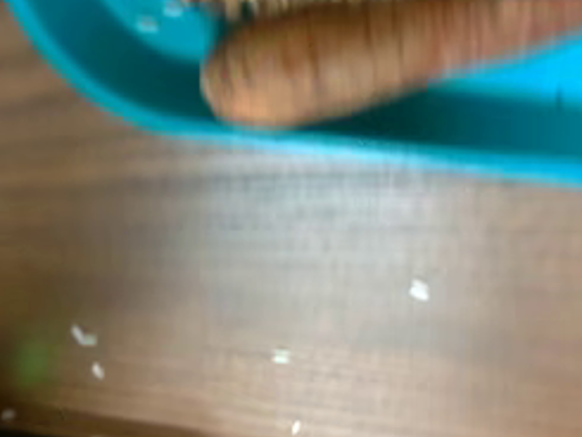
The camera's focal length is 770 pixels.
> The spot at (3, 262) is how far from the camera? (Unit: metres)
Approx. 0.262 m.
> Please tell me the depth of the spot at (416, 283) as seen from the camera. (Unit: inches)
Approx. 9.7 in.
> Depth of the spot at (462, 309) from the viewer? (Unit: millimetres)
Approx. 249 mm.
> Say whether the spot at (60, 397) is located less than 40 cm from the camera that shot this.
Yes.
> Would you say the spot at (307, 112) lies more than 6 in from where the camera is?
Yes.
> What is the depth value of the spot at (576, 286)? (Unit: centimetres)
Approx. 23.8 cm.
